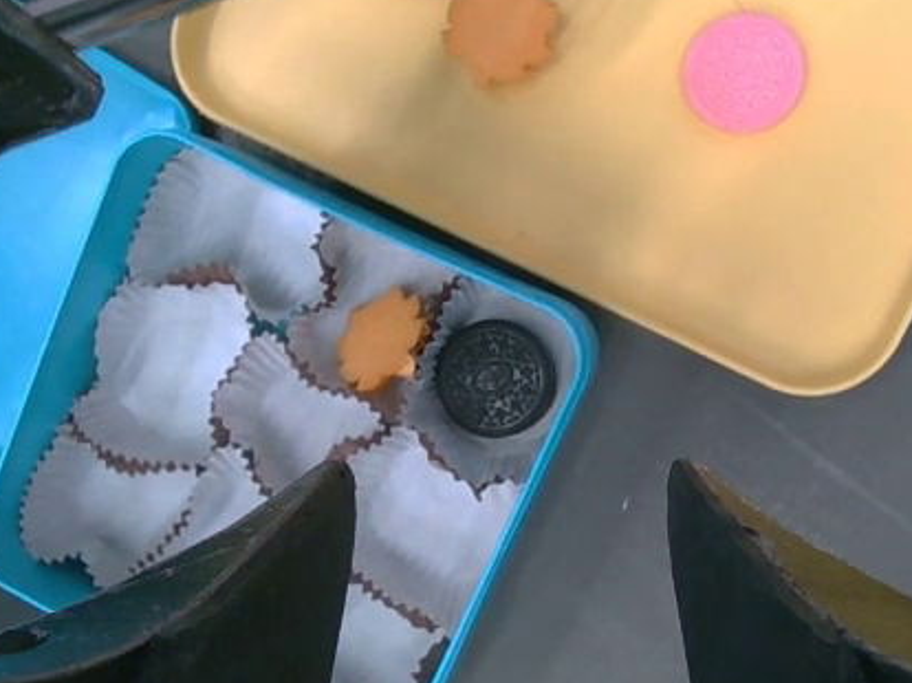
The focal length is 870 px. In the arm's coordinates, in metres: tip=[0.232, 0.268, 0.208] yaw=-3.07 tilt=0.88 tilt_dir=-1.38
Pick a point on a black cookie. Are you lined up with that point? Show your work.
Black cookie: pixel (494, 377)
Where the gripper would land if lowered straight down: (574, 420)
Error right in the picture ≈ -0.034 m
Error up in the picture ≈ 0.013 m
Picture right, in the arm's axes = (cos(yaw), sin(yaw)) = (cos(-3.07), sin(-3.07)) = (-0.997, -0.072)
Picture up, in the arm's axes = (-sin(yaw), cos(yaw)) = (0.072, -0.997)
Move = error right × picture right + error up × picture up = -0.034 × (-0.997, -0.072) + 0.013 × (0.072, -0.997) = (0.035, -0.011) m
Goal = tip + move = (0.232, 0.268) + (0.035, -0.011) = (0.267, 0.257) m
Length of the move = √(0.035² + (-0.011)²) = 0.037 m
Lined up (within 0.02 m)? 0.037 ≥ 0.02, so no
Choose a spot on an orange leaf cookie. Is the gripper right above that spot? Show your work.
Orange leaf cookie: pixel (503, 18)
Where the gripper would land if lowered straight down: (574, 420)
Error right in the picture ≈ -0.030 m
Error up in the picture ≈ 0.150 m
Picture right, in the arm's axes = (cos(yaw), sin(yaw)) = (cos(-3.07), sin(-3.07)) = (-0.997, -0.072)
Picture up, in the arm's axes = (-sin(yaw), cos(yaw)) = (0.072, -0.997)
Move = error right × picture right + error up × picture up = -0.030 × (-0.997, -0.072) + 0.150 × (0.072, -0.997) = (0.041, -0.147) m
Goal = tip + move = (0.232, 0.268) + (0.041, -0.147) = (0.273, 0.121) m
Length of the move = √(0.041² + (-0.147)²) = 0.153 m
Lined up (within 0.02 m)? 0.153 ≥ 0.02, so no
